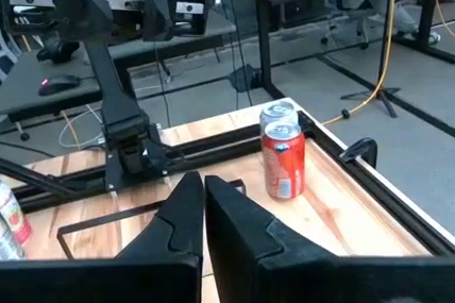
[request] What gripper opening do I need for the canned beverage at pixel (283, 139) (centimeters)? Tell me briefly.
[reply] Something like 6.2 centimetres.
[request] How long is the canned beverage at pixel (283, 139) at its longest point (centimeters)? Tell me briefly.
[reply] I make the canned beverage at pixel (283, 139) about 12.7 centimetres.
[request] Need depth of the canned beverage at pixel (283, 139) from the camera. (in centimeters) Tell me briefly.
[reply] The canned beverage at pixel (283, 139) sits about 52.4 centimetres away.
